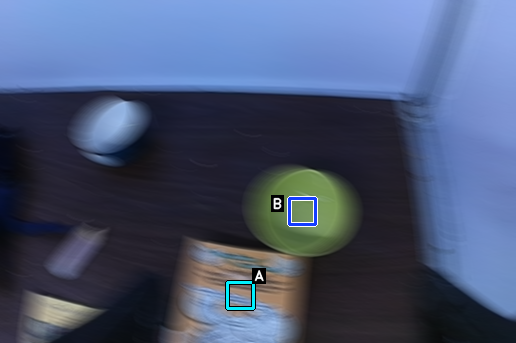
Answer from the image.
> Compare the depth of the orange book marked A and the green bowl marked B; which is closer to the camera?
orange book
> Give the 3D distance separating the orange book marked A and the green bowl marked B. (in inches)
5
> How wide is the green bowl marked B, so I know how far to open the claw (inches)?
4
